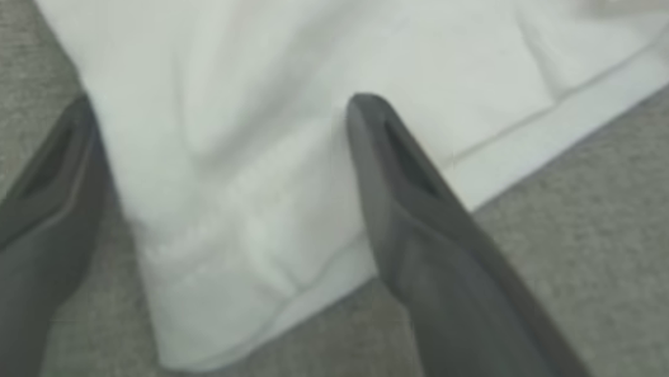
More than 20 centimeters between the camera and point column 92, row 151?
No.
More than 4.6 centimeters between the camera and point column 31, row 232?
Yes.
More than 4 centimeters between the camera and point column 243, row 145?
Yes.
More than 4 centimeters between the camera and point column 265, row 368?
Yes.
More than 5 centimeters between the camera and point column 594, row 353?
Yes.
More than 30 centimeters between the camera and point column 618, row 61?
No.
